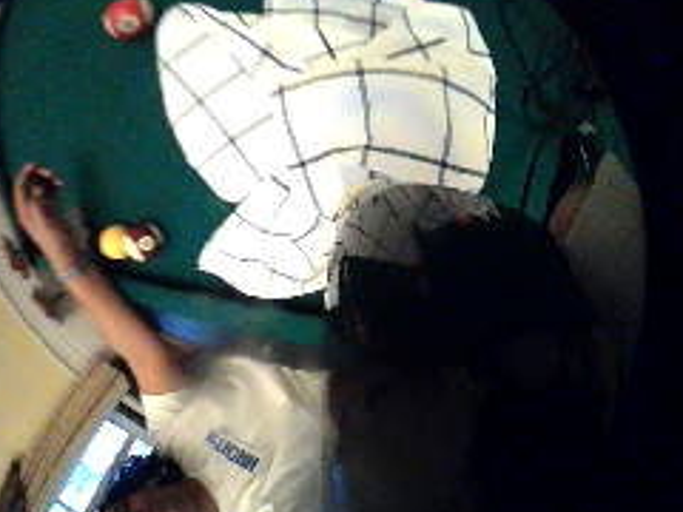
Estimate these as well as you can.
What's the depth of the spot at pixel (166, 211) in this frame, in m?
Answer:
0.234 metres
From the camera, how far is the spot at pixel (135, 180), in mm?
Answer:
205 millimetres
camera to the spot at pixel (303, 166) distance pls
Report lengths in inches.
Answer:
6.6 inches
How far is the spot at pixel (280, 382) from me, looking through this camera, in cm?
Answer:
48.4 centimetres
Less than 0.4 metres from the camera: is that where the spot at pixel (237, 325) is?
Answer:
yes
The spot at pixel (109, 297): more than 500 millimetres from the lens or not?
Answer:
no
